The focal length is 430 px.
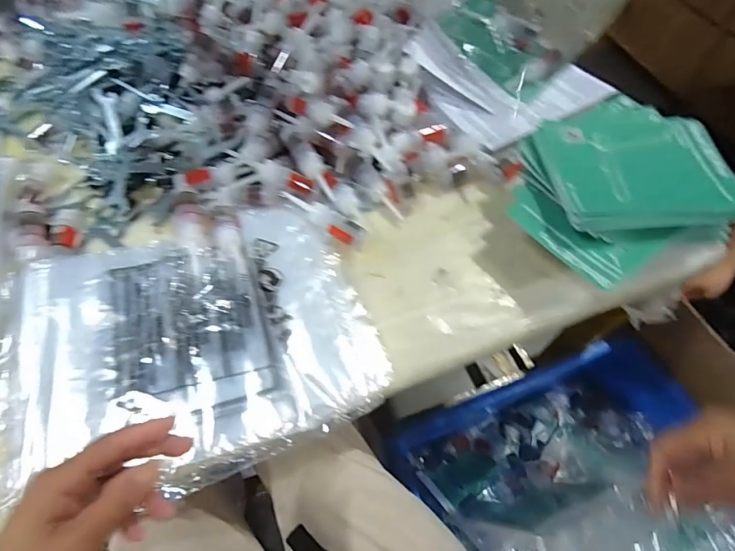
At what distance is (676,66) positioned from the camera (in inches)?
60.26

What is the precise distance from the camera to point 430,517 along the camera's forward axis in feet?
1.560

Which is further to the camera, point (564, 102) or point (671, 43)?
point (671, 43)

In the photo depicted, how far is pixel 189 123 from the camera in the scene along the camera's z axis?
1.807 feet

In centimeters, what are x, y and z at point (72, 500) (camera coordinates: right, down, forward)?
(-17.4, 13.2, 24.3)

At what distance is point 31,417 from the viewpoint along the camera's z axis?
0.391 meters

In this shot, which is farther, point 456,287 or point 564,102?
point 564,102

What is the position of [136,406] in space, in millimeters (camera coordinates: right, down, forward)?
(-221, 125, 398)

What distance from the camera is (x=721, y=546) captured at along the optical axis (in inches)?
25.13

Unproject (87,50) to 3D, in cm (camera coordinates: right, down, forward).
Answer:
(-36.8, -29.4, 54.2)

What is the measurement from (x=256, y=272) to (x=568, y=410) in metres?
0.694

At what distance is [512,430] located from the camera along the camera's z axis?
872 millimetres

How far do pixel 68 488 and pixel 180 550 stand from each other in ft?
0.781

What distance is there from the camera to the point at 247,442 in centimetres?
39.2

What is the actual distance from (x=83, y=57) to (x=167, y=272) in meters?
0.331

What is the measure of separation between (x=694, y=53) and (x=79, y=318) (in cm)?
186.4

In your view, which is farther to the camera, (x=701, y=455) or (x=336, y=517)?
(x=336, y=517)

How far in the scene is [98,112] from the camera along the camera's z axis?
539mm

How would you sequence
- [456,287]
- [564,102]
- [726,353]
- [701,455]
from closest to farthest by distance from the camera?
[701,455] → [456,287] → [564,102] → [726,353]

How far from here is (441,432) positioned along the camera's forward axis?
870 millimetres

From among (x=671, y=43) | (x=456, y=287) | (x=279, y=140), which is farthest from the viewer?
(x=671, y=43)

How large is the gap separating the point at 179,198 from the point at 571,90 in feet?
1.725

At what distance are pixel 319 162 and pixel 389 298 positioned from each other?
0.178 metres
